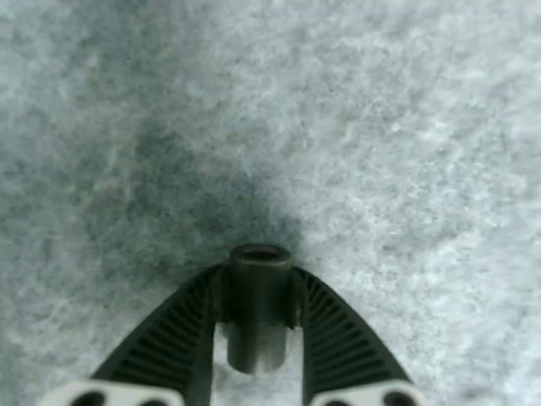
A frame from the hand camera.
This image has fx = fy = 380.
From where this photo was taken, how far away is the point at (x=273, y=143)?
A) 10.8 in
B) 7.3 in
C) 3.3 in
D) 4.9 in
D
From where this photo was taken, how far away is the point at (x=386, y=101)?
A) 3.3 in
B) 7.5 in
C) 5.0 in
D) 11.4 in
C
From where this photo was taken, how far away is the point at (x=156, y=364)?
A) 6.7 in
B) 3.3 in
B
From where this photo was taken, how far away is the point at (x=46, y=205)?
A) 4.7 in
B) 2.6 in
A
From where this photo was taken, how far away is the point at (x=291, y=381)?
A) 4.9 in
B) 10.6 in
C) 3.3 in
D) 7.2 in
A
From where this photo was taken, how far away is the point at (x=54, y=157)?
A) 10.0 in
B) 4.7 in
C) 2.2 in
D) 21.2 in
B
